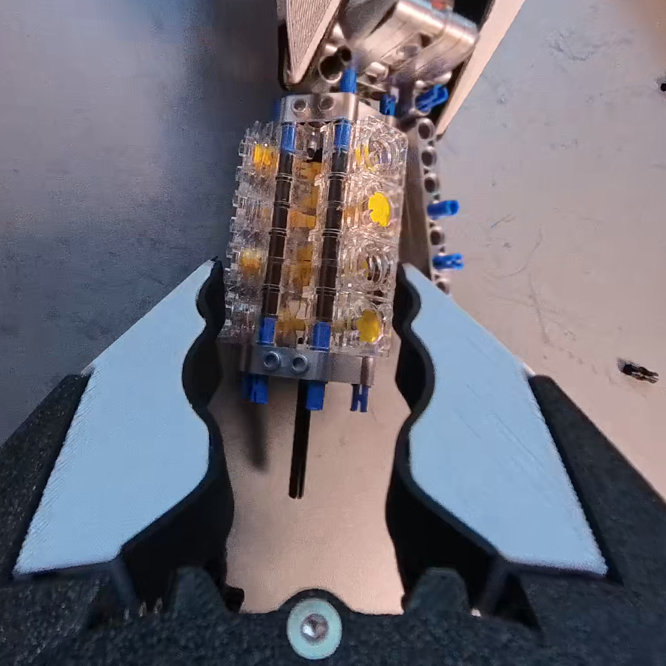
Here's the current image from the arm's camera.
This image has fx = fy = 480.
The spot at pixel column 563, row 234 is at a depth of 0.217 metres.
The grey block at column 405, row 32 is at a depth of 0.120 metres.
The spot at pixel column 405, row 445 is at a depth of 0.080 metres.
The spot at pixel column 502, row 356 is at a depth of 0.100 metres.
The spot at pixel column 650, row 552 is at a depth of 0.066 metres.
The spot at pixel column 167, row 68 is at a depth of 0.160 metres.
